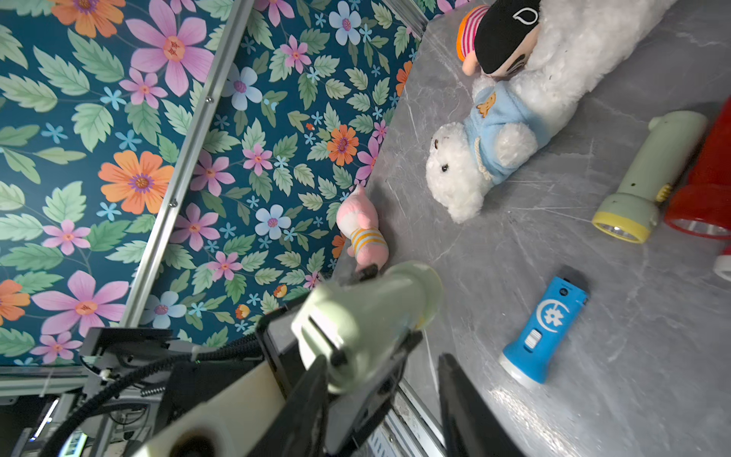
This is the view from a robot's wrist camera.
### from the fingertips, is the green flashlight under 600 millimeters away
yes

